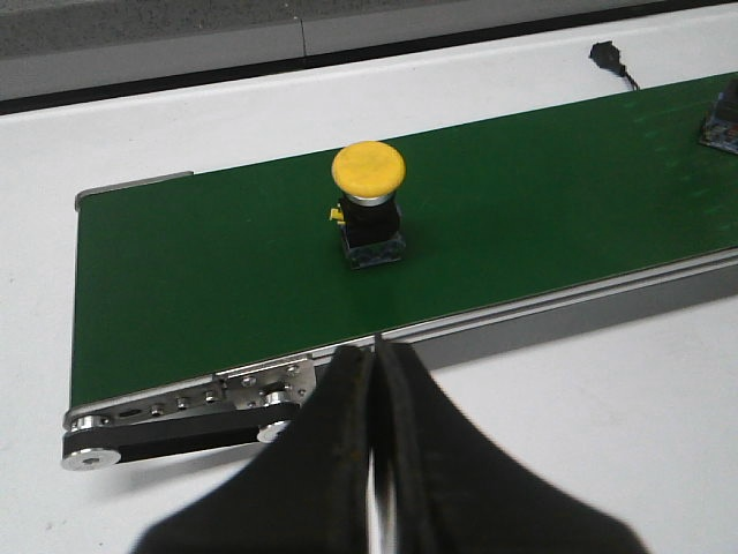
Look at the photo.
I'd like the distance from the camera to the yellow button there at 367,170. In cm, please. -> 28.4 centimeters.
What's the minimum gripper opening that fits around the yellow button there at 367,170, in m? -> 0.037 meters.
